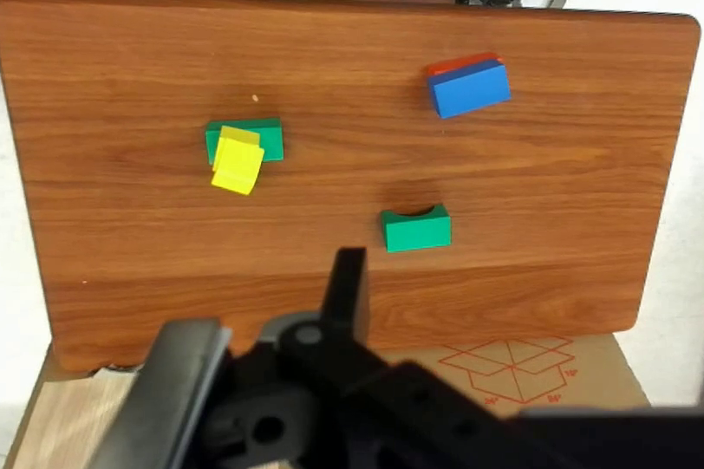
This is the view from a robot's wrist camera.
Along its longest axis, the blue block at (472, 90) measures 6.7 centimetres.
To fit around the blue block at (472, 90), the fingers should spread 3.7 centimetres.
As the crow flies, the green block at (418, 231) to the blue block at (472, 90) is 14.0 centimetres.
